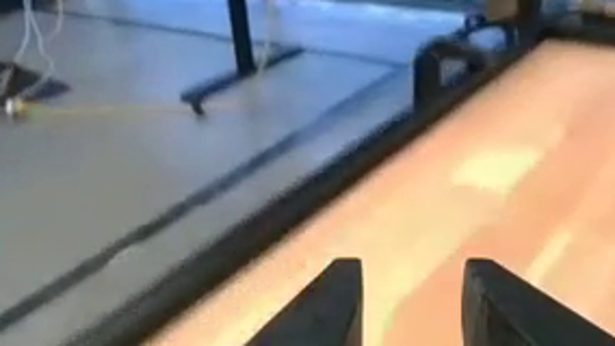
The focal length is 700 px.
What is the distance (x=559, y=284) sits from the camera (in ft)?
1.29

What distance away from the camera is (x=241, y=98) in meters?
2.84

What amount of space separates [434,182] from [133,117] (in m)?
2.38

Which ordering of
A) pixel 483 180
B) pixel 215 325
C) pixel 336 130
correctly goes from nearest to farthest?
1. pixel 215 325
2. pixel 483 180
3. pixel 336 130

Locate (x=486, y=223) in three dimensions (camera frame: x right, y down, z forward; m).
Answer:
(0.116, 0.033, 0.453)

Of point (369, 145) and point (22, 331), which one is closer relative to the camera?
point (369, 145)

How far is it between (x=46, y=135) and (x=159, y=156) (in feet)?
1.79

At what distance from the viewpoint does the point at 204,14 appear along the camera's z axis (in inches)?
157.11

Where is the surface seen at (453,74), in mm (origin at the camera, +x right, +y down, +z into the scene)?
(144, -97, 686)

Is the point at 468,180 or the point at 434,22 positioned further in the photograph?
the point at 434,22

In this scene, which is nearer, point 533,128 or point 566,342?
point 566,342

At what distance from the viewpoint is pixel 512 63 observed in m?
0.70

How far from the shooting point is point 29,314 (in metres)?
1.74

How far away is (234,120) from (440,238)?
7.374 ft

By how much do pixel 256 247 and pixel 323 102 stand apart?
2316mm

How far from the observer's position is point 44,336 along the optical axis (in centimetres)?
166.7

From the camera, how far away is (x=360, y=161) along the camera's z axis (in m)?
0.52

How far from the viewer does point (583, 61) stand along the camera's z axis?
0.70 meters

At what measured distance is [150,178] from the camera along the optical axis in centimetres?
228.9

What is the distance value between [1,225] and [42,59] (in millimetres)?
1591

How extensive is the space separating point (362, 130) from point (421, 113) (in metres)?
1.89

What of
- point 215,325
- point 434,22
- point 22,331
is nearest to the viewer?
point 215,325

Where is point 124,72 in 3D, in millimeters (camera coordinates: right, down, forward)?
(-832, -459, 3223)
